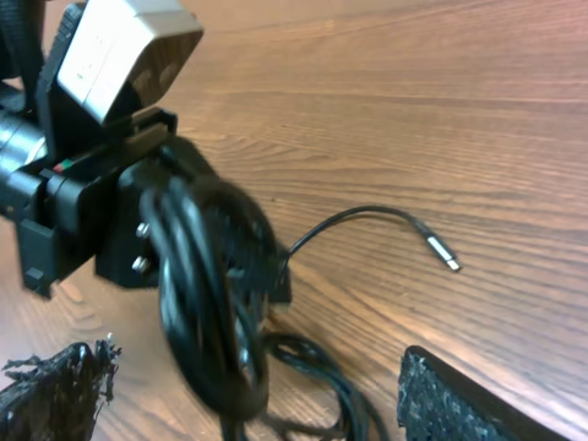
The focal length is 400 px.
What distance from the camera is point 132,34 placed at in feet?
0.39

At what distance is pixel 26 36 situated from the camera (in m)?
0.17

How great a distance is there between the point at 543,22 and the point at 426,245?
266mm

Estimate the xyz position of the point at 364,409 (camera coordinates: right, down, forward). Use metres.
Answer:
(0.044, 0.120, 0.258)

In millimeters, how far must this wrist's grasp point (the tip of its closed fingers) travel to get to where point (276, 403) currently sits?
216

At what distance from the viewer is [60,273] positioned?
0.507 feet

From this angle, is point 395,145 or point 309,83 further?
point 309,83

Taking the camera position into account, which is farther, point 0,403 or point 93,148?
point 93,148

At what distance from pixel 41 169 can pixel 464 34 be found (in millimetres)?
453

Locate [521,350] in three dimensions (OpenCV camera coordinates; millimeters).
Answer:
(132, 76, 244)

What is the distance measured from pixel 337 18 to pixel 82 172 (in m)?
0.57

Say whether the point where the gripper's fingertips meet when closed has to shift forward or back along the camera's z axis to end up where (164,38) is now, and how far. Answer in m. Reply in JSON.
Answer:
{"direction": "forward", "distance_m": 0.030}

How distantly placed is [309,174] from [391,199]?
102 millimetres

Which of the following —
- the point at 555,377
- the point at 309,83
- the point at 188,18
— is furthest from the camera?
the point at 309,83

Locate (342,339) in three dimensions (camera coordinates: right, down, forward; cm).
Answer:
(3.5, 8.7, 29.5)

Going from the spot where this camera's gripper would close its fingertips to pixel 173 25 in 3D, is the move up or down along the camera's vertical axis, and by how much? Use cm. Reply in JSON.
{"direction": "up", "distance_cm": 10.0}

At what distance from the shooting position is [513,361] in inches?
9.56

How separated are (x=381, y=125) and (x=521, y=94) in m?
0.12

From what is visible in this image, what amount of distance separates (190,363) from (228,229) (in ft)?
0.28

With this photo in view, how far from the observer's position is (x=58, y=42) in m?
0.12

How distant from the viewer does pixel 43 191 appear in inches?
5.41

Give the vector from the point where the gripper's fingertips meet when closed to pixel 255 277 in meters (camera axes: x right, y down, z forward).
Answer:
(-0.008, -0.009, 0.084)

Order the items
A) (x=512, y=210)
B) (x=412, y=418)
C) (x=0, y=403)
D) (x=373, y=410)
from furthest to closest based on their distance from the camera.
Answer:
(x=512, y=210), (x=373, y=410), (x=412, y=418), (x=0, y=403)

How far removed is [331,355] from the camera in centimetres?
29.1

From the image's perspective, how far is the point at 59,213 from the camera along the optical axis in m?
0.14

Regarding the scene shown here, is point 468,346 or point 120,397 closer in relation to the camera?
point 468,346

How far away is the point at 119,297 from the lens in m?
0.44
